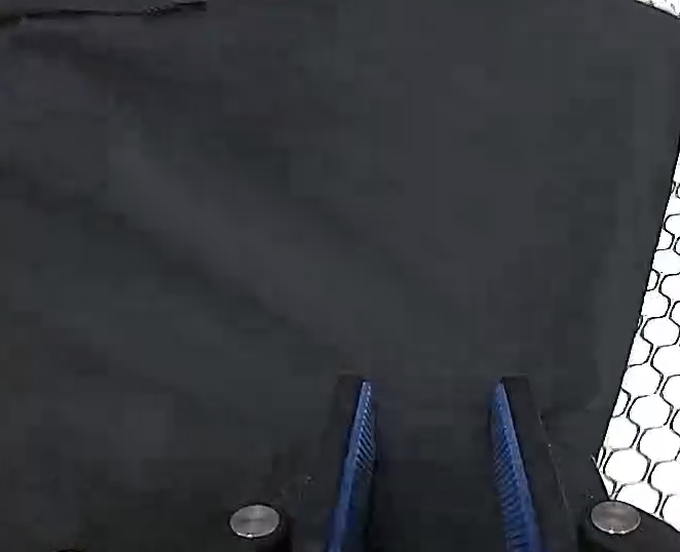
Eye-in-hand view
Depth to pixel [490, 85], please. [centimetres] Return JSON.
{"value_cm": 18}
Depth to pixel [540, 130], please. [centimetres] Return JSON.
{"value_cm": 17}
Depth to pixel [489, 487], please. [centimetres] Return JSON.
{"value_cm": 12}
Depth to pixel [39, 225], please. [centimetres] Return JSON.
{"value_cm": 18}
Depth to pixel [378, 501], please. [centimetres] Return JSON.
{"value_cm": 12}
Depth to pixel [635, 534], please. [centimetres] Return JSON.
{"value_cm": 7}
